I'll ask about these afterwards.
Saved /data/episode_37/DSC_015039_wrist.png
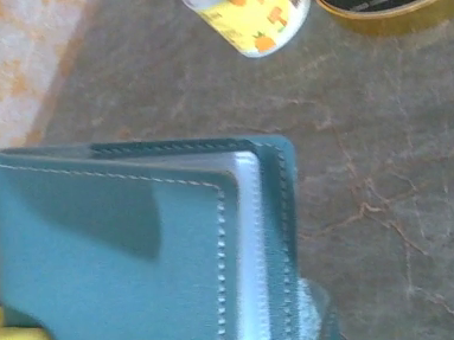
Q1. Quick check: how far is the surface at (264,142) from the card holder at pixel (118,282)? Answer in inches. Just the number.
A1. 2.1

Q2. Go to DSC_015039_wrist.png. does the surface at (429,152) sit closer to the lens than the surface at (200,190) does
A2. Nope

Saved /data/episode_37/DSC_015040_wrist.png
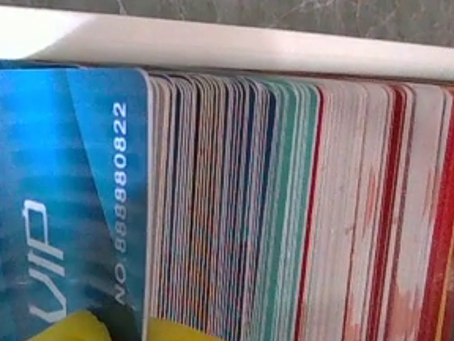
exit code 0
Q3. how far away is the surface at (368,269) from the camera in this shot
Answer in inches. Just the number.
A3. 6.1

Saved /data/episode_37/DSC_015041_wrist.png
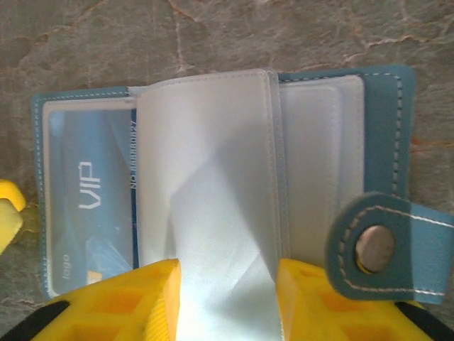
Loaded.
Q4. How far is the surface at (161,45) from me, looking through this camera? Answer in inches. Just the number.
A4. 4.5

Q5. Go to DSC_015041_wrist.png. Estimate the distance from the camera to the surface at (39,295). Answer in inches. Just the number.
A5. 6.0

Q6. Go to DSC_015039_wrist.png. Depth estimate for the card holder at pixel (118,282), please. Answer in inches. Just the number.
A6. 4.5

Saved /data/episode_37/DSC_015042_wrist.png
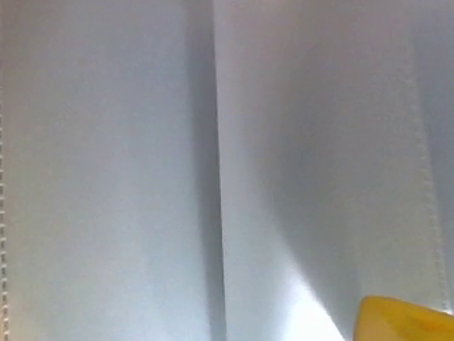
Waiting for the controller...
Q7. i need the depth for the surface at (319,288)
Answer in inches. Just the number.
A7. 4.2

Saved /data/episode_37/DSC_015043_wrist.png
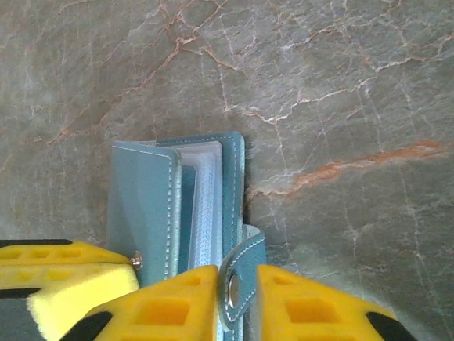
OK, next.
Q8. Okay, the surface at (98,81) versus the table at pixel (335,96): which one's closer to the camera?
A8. table at pixel (335,96)

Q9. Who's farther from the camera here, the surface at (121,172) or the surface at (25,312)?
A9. surface at (121,172)

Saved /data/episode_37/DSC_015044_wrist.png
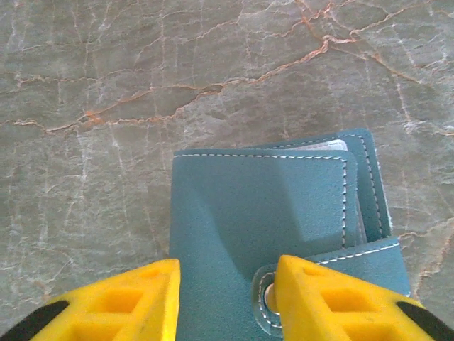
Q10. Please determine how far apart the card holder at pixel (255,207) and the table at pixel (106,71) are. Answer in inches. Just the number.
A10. 4.5

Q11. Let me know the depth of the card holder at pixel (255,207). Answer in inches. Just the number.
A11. 3.6

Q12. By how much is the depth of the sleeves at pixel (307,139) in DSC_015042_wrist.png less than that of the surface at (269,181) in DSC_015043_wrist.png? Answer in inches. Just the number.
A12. 1.1

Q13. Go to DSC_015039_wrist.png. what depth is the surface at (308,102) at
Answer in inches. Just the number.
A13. 12.3

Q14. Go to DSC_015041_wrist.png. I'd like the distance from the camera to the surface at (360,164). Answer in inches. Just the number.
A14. 3.2

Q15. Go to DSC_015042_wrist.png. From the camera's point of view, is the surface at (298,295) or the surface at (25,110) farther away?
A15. surface at (298,295)

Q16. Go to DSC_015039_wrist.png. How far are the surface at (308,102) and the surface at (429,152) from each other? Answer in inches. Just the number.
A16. 3.7

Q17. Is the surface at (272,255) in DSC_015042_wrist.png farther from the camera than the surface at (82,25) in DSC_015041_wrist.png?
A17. Nope

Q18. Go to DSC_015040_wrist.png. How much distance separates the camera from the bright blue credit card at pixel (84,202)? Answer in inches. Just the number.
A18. 3.6

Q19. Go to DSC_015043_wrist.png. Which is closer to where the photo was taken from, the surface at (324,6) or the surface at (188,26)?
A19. surface at (324,6)

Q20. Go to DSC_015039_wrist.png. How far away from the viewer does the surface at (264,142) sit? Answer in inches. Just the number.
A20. 4.9

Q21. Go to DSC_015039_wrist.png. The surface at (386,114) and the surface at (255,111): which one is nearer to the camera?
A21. surface at (386,114)

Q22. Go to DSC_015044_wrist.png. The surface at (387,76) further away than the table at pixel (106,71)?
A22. Nope

